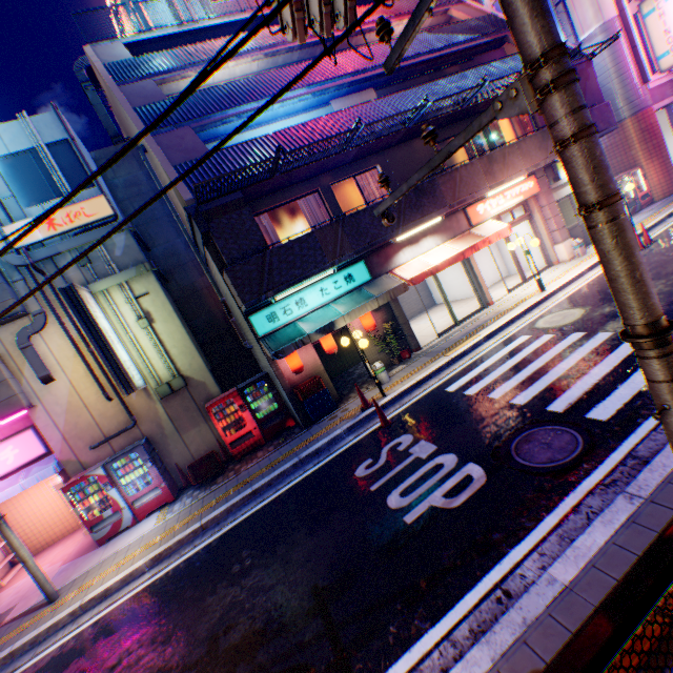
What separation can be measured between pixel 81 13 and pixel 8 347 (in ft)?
45.9

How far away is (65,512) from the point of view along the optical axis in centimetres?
1237

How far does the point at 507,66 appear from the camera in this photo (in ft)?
45.0

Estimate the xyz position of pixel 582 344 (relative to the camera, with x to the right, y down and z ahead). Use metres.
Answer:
(5.79, 0.19, 7.93)

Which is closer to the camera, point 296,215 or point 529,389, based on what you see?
point 529,389

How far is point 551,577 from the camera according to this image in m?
3.40

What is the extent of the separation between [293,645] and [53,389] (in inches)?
409

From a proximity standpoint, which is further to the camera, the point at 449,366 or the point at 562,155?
the point at 449,366

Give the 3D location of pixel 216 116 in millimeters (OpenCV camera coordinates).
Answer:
(-4059, -7427, 11344)

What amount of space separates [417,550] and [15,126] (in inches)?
605

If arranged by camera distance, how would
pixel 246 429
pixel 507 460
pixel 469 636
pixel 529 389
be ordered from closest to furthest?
pixel 469 636 → pixel 507 460 → pixel 529 389 → pixel 246 429

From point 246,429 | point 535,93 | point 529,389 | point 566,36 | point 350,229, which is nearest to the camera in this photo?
point 535,93

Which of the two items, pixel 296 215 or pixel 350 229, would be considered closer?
pixel 350 229

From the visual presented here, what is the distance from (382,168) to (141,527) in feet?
46.1

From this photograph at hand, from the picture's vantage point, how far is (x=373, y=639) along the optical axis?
3.88m

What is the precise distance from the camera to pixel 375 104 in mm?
11953

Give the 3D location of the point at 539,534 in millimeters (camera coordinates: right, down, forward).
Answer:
(2485, 2421, 4109)

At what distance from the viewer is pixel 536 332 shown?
980 centimetres

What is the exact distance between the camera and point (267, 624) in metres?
4.79

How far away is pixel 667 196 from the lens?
17.4 meters

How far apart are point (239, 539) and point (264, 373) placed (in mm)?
5395

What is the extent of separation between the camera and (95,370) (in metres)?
10.7

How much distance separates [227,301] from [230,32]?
13749 millimetres
